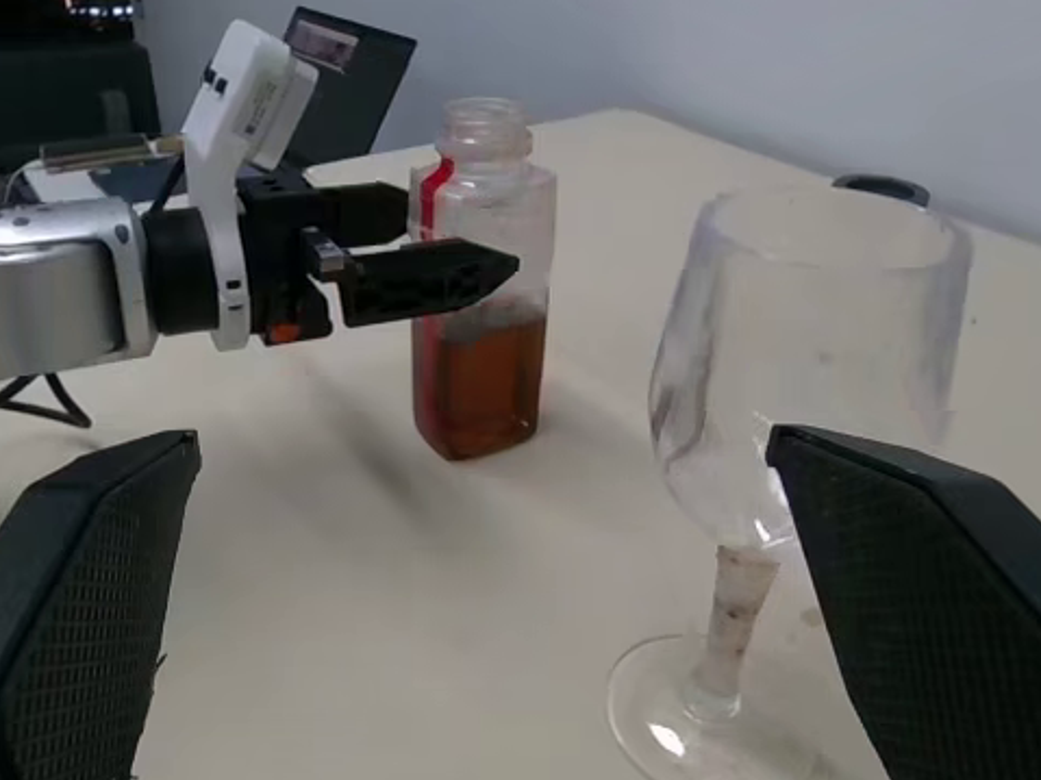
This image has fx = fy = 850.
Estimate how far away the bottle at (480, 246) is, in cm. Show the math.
Real span ≈ 15.7 cm
Endpoints: (471, 458), (487, 97)
Span in pixels = √((487 − 471)² + (458 − 97)²) = 361 px
Depth = focal length × real span ÷ span in pixels = 850 × 15.7 ÷ 361 = 37.0 cm
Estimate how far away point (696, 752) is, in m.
0.27
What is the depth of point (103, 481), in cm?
7.8
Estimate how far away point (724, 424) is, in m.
0.20
